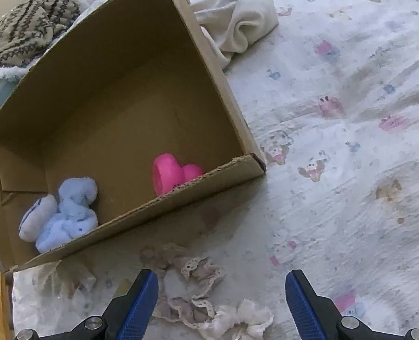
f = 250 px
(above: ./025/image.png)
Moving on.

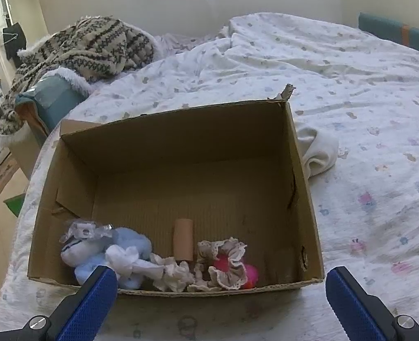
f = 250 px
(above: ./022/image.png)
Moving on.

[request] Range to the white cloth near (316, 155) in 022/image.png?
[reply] 32.4 cm
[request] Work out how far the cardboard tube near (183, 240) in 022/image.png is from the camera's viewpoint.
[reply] 28.7 cm
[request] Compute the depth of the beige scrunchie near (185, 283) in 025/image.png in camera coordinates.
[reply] 18.1 cm
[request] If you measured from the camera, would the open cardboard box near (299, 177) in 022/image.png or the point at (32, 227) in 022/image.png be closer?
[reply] the open cardboard box near (299, 177) in 022/image.png
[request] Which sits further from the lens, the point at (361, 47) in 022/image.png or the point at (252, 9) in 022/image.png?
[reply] the point at (252, 9) in 022/image.png
